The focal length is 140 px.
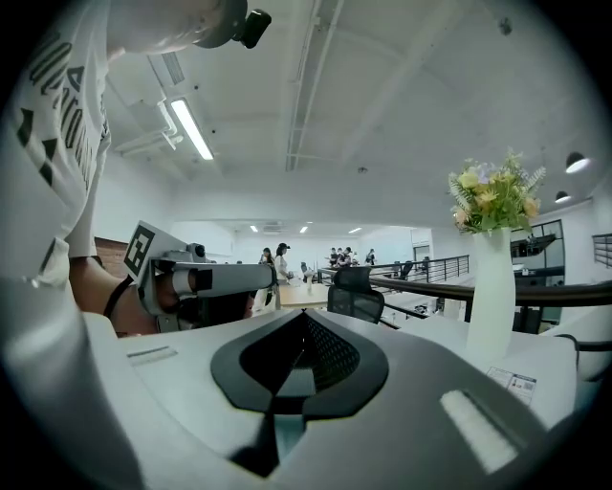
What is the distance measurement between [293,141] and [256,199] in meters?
1.482

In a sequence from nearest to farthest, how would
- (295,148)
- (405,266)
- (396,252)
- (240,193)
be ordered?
(295,148), (240,193), (405,266), (396,252)

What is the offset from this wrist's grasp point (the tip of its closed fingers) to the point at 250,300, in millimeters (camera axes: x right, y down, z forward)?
(-65, 24, 63)

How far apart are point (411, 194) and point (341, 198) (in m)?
2.102

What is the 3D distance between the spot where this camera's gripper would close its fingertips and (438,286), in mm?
1004

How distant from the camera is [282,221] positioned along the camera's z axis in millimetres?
3318

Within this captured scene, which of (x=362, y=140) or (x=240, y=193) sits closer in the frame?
(x=362, y=140)

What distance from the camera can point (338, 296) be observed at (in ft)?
3.573

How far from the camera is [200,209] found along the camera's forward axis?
2.933 meters

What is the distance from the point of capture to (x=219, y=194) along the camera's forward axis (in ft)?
9.844

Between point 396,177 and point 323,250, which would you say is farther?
point 323,250

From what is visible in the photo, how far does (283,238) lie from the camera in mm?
4642

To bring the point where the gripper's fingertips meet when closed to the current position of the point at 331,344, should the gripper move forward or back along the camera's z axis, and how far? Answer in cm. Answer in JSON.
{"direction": "back", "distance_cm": 3.2}

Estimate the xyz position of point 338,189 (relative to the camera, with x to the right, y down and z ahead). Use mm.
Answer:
(777, -1211, 3327)

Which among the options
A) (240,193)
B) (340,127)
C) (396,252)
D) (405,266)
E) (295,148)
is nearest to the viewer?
(340,127)

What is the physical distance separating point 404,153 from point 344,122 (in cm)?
167.5

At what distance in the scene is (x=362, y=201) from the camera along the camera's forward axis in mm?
3394

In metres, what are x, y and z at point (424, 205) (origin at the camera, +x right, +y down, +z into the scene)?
(3.441, -1.030, 3.504)

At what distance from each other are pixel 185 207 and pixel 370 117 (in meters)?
4.299

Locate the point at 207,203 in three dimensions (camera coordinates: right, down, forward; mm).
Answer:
(-2332, -870, 2958)

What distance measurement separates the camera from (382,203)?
3.428m

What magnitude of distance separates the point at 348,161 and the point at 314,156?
80.1cm

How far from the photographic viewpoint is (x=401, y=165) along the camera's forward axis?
2.935 meters

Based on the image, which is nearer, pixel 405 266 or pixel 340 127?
pixel 340 127

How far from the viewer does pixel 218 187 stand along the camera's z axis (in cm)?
298.4

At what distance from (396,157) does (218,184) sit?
165.26 inches

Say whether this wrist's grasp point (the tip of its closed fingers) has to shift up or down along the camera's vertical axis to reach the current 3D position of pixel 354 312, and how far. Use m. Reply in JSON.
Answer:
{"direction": "down", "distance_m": 0.445}
